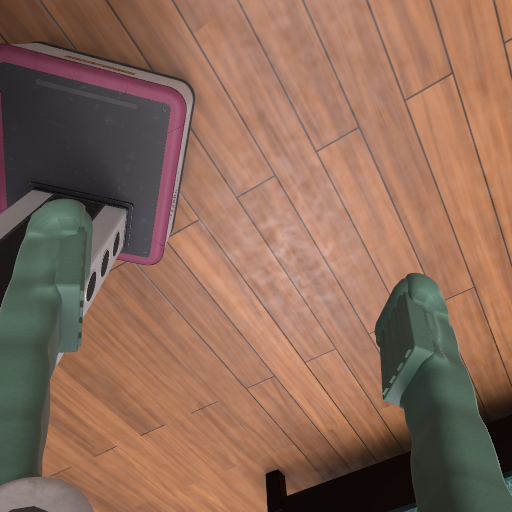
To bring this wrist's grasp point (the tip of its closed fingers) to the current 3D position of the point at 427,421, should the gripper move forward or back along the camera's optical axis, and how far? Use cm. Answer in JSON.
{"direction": "back", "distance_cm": 4.2}

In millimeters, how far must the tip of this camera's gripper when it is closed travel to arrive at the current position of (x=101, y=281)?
708

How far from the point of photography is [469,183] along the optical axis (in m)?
1.149

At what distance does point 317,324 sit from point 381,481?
0.703 meters

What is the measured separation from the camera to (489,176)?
114.1cm

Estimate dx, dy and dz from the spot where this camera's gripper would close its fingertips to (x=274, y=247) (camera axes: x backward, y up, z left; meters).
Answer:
(-1.098, 0.033, -0.061)

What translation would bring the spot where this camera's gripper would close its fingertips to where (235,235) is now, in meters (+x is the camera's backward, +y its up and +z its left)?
(-1.072, 0.069, 0.060)

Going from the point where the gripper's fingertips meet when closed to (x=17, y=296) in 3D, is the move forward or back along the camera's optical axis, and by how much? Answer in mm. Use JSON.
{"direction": "back", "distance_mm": 51}

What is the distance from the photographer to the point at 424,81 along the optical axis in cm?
100.8

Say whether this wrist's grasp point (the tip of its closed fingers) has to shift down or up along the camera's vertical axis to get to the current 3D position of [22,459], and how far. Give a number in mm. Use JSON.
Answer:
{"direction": "down", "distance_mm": 24}

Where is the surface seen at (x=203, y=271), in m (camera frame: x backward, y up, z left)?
(-1.268, -0.050, 0.170)

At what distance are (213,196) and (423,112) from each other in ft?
2.018

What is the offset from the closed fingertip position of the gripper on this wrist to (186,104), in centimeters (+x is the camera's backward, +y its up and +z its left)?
(-68.9, 32.4, 14.3)

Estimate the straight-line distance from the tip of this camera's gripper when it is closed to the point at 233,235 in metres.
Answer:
1.076

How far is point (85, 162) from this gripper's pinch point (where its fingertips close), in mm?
819

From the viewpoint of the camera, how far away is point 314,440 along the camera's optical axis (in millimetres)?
1711

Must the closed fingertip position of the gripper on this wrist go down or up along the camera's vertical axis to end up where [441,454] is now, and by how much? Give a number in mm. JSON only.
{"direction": "down", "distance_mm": 35}

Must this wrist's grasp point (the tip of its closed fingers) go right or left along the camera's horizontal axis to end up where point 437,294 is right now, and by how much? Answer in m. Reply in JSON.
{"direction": "right", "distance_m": 0.062}

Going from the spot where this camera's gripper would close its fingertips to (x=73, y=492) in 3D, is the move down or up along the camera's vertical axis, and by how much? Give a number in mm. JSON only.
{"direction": "down", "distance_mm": 26}

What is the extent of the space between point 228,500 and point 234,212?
4.993 ft
